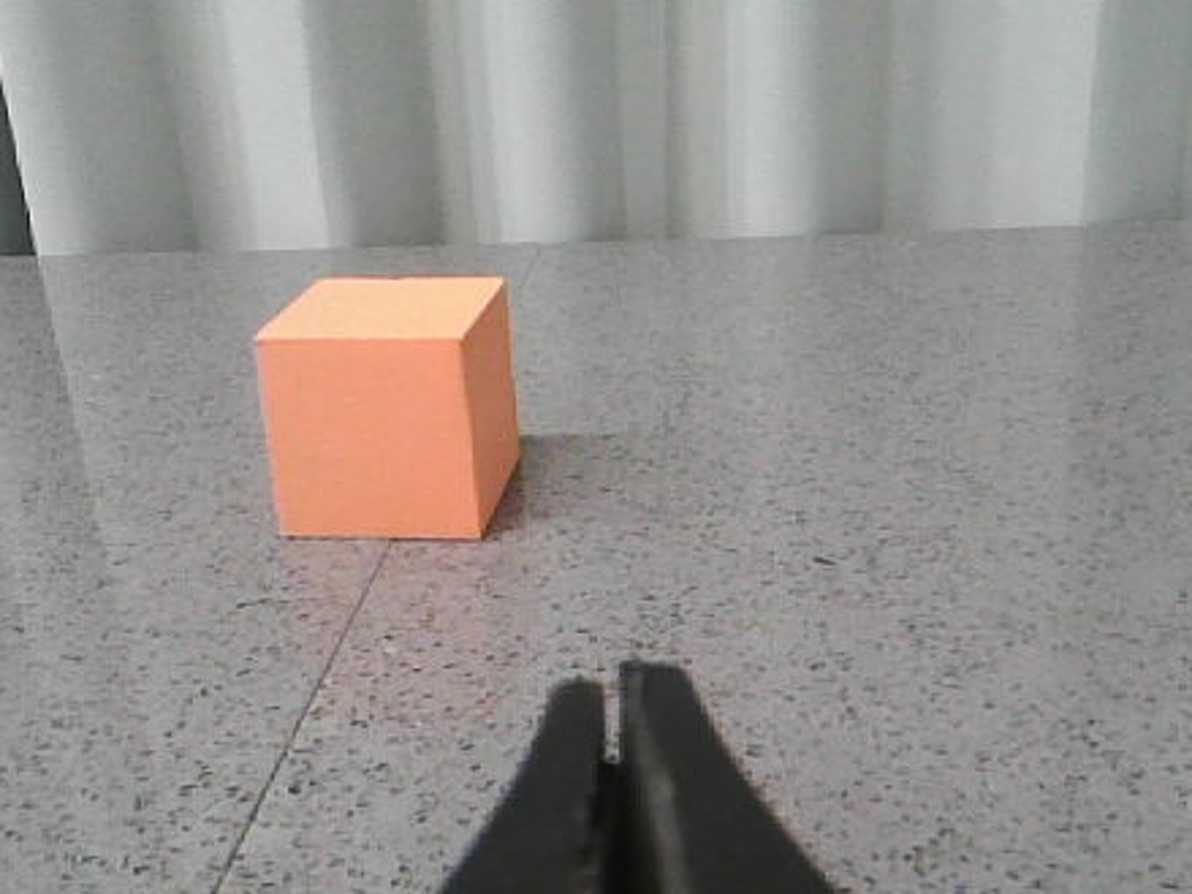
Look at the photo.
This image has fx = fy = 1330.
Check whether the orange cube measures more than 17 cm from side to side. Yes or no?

no

